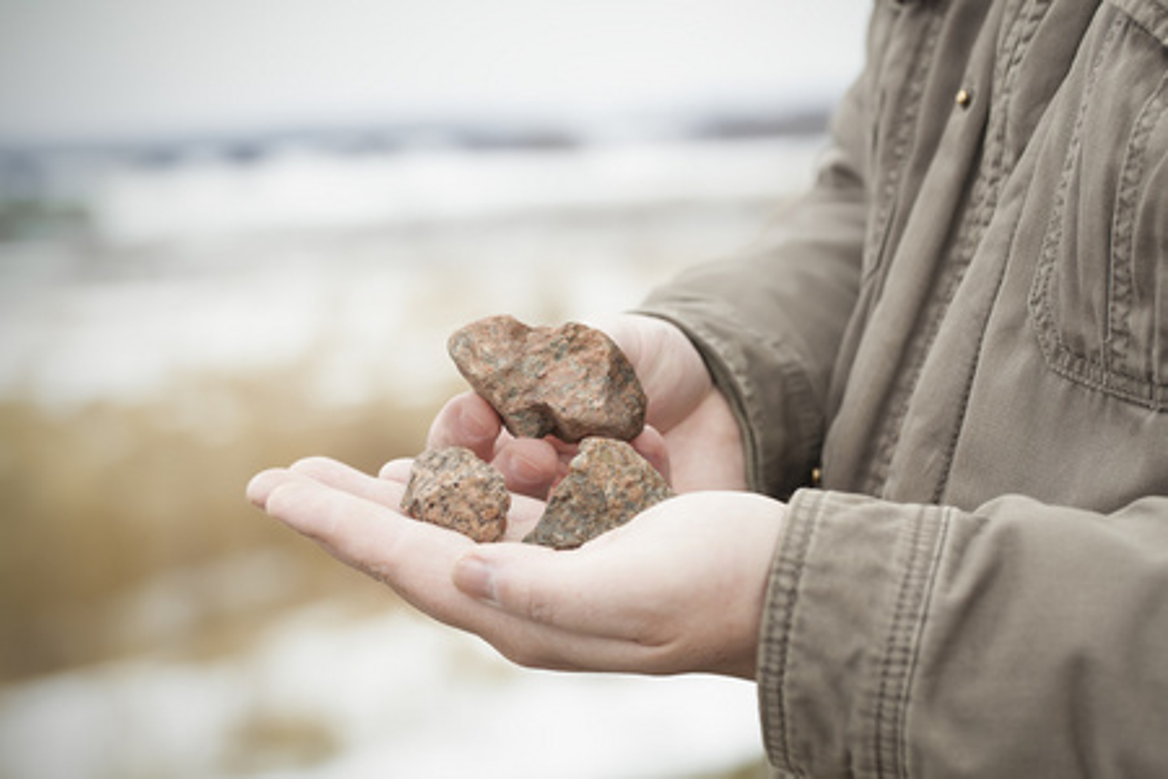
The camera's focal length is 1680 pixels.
What is the maximum extent of the rock near (551, 380)? -> 0.070 m
How far back from the lens is the rock near (551, 380)? -> 0.570 m
